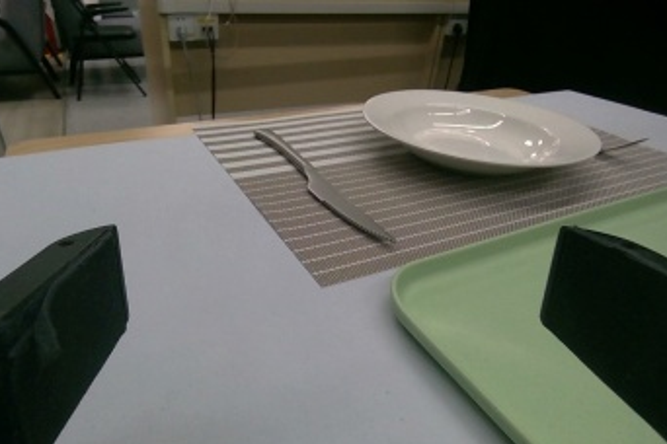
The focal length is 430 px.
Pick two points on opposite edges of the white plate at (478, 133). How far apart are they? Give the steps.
True size ≈ 19.4 cm
Opposite edges: (366, 115), (593, 153)
Apparent size = √((593 - 366)² + (153 - 115)²) = 230 px
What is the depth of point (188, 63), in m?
1.50
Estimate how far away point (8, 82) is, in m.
3.22
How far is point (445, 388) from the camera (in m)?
0.19
